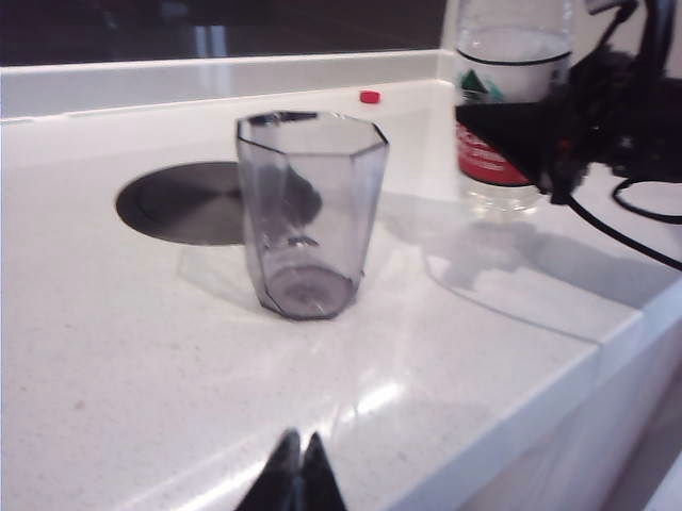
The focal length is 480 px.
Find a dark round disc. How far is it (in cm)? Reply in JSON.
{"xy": [188, 202], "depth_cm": 40.2}
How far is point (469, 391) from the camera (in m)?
0.246
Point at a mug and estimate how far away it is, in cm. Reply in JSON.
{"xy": [309, 214], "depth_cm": 24.9}
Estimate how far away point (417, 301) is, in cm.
30.8
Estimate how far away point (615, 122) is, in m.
0.279
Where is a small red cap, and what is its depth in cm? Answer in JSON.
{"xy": [370, 96], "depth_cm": 77.1}
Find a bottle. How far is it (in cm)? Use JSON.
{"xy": [496, 161], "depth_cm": 34.5}
